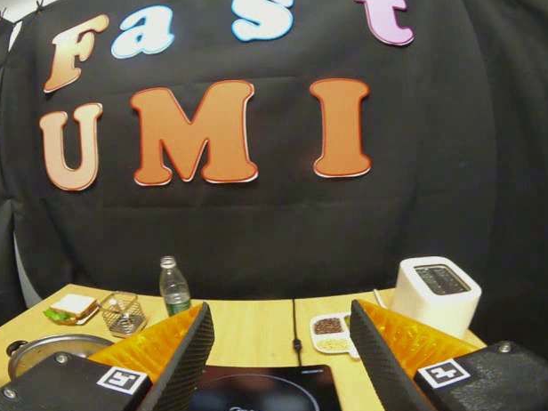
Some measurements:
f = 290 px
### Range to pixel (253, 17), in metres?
About 0.675 m

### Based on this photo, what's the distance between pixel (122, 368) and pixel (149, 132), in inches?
About 30.7 in

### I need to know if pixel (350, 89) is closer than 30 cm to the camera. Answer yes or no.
No

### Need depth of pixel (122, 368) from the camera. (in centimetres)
About 7.6 cm

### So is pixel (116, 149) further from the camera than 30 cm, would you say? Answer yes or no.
Yes

